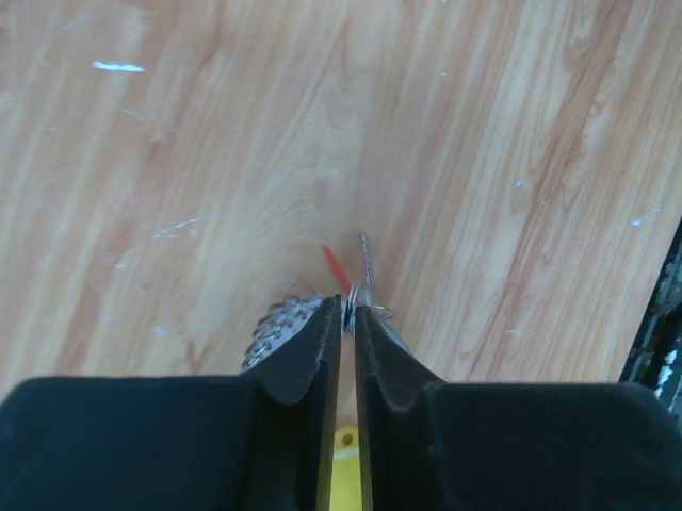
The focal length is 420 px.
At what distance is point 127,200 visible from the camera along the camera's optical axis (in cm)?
21.7

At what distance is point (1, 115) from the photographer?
221mm

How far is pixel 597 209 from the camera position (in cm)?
20.2

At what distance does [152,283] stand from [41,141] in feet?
0.32

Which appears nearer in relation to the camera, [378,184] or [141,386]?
[141,386]

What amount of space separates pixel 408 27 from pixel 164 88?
12.9 centimetres

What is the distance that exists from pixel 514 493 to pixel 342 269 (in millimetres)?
182

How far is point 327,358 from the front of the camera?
0.10 m

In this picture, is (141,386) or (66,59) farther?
(66,59)

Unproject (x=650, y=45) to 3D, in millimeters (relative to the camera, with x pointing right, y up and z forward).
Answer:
(148, 104, 200)

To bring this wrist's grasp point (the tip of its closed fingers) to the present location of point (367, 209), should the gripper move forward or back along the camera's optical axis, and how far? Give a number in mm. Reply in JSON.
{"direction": "forward", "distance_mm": 60}

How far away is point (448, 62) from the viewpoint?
20.6 centimetres

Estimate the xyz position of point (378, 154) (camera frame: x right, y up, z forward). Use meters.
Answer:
(0.016, 0.052, 0.209)

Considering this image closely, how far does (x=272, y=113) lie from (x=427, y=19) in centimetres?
9.1

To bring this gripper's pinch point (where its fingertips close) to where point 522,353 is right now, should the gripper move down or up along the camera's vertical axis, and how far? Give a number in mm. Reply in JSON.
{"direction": "down", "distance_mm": 28}

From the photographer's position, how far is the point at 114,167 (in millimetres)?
217

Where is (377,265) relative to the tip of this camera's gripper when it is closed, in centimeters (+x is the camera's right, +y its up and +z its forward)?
(1.6, 1.5, 6.0)

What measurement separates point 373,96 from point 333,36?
3.7cm

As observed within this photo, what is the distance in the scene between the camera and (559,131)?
0.667 ft

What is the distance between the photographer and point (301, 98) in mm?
211

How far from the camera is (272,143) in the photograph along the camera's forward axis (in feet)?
0.69

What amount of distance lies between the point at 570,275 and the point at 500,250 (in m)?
0.04

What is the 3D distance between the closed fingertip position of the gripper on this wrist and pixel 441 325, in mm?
76

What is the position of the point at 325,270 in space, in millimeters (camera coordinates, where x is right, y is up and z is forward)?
(-11, -6, 211)

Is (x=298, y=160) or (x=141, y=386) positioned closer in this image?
(x=141, y=386)
